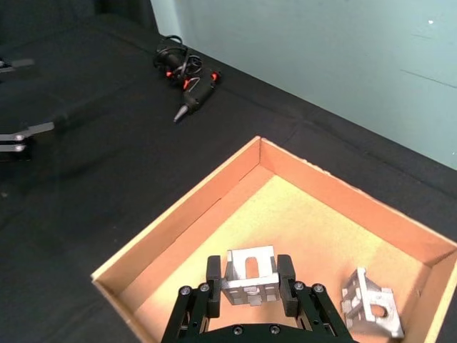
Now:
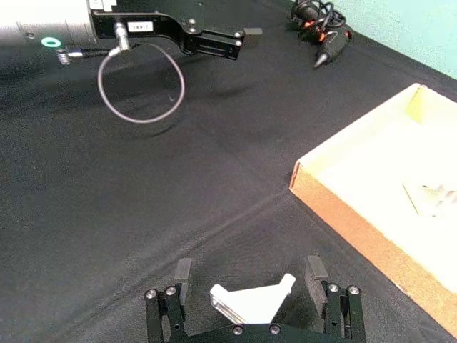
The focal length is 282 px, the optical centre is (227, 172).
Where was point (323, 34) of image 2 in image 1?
[186, 81]
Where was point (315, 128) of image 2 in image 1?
[161, 201]
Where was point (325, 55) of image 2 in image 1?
[185, 107]
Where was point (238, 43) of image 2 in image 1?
[20, 147]
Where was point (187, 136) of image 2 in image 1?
[11, 240]
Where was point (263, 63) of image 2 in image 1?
[121, 125]
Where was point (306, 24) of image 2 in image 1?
[167, 73]
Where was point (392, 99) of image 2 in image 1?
[226, 164]
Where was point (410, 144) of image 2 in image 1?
[260, 205]
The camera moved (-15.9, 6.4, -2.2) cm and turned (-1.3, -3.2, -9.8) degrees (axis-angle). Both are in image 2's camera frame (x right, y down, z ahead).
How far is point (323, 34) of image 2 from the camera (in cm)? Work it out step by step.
Match in image 1: (186, 81)
Lens distortion: small
With the camera's turn undone = (186, 81) rotated by (1.3, 3.2, 9.8) degrees = (218, 70)
Parallax in x = 218 − 323 = -105 px
Pixels from centre = 218 − 227 = -9 px
Depth = (focal length × move right − pixels from centre × move ahead) ÷ parallax = (282 × (-15.9) − (-9) × (-2.2)) ÷ (-105) = (-4483.8 − 19.8) ÷ (-105) = -4503.6 ÷ (-105) = 42.9 cm
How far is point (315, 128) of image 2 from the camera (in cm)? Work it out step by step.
Match in image 1: (161, 201)
Lens distortion: small
With the camera's turn undone = (161, 201) rotated by (1.3, 3.2, 9.8) degrees = (174, 184)
Parallax in x = 174 − 315 = -141 px
Pixels from centre = 174 − 227 = -53 px
Depth = (focal length × move right − pixels from centre × move ahead) ÷ parallax = (282 × (-15.9) − (-53) × (-2.2)) ÷ (-141) = (-4483.8 − 116.6) ÷ (-141) = -4600.4 ÷ (-141) = 32.6 cm
